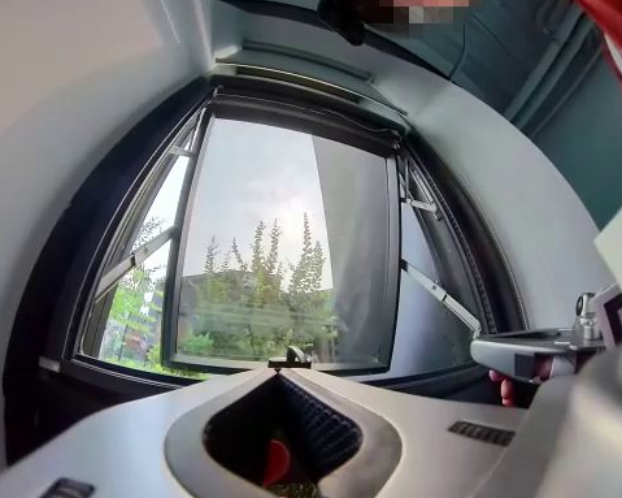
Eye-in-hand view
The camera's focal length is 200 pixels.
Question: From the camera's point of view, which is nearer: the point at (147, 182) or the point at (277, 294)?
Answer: point at (147, 182)

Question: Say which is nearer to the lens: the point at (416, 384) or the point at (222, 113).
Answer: point at (416, 384)

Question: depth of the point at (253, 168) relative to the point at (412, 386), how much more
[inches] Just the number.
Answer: 14.7

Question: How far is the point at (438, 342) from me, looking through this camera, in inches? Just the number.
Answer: 18.1

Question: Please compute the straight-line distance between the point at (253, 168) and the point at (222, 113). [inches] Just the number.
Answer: 9.0

